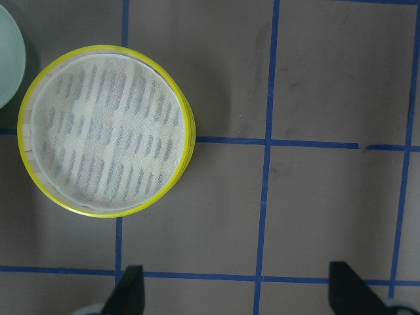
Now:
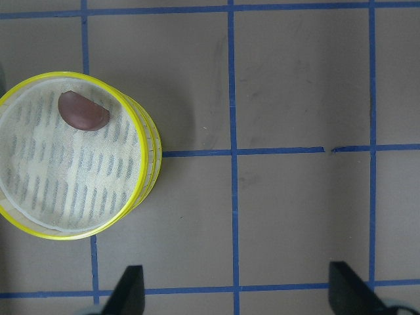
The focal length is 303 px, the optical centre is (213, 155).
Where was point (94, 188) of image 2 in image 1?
[131, 168]
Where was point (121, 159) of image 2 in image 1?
[160, 140]
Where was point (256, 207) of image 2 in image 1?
[285, 199]
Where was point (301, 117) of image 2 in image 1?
[339, 111]
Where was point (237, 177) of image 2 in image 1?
[268, 168]
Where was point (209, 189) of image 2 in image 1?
[240, 177]
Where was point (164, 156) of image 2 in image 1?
[197, 141]
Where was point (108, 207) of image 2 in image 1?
[143, 189]
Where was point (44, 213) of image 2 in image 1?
[77, 190]
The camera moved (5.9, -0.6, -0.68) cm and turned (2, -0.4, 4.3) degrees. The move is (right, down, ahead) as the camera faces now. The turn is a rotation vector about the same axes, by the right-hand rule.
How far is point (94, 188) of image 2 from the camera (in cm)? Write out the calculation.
Same point in image 1: (131, 168)
Lens distortion: small
With the camera's turn undone = (131, 168) rotated by (-2, 0.4, -4.3) degrees = (135, 185)
Parallax in x = 135 - 94 = 41 px
Pixels from centre = 135 - 213 = -78 px
Depth = (focal length * move right - pixels from centre * move ahead) / parallax = (303 * 5.9 - (-78) * (-0.68)) / 41 = (1787.7 - 53.04) / 41 = 1734.66 / 41 = 42.3 cm
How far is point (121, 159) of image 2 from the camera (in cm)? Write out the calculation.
Same point in image 1: (160, 140)
Lens distortion: small
With the camera's turn undone = (160, 140) rotated by (-2, 0.4, -4.3) degrees = (162, 155)
Parallax in x = 162 - 121 = 41 px
Pixels from centre = 162 - 213 = -51 px
Depth = (focal length * move right - pixels from centre * move ahead) / parallax = (303 * 5.9 - (-51) * (-0.68)) / 41 = (1787.7 - 34.68) / 41 = 1753.02 / 41 = 42.8 cm
